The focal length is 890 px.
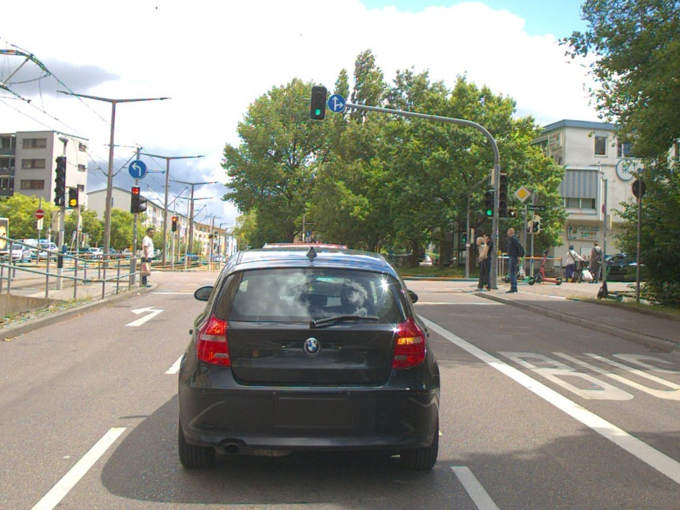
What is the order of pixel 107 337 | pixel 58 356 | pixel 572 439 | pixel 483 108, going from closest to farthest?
1. pixel 572 439
2. pixel 58 356
3. pixel 107 337
4. pixel 483 108

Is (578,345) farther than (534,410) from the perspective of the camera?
Yes

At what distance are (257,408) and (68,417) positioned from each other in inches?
114

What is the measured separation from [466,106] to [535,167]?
6033mm

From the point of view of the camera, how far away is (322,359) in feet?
17.3

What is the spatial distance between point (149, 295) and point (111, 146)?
29847 millimetres

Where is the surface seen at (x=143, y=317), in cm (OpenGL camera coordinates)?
(-379, -115, -1718)

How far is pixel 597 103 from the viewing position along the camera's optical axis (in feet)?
76.9

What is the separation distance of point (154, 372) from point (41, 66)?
72.2 feet

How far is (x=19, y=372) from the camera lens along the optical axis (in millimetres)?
9782

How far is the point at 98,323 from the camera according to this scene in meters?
15.9

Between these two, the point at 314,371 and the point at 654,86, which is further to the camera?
the point at 654,86

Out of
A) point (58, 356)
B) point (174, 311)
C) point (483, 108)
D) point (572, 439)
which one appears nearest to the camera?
point (572, 439)

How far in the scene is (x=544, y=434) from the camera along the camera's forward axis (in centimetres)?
727

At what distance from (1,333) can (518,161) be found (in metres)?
51.3

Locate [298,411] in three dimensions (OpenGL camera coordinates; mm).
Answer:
(-244, -868, -5228)

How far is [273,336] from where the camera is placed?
536 cm

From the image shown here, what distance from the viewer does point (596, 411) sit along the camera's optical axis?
8221 mm

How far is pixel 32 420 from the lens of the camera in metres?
7.39

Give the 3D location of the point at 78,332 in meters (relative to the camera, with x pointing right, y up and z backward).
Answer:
(-4.22, -1.19, -14.34)

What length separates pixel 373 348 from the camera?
535 centimetres

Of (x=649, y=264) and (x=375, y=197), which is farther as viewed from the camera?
(x=375, y=197)

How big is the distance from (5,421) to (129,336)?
6402mm
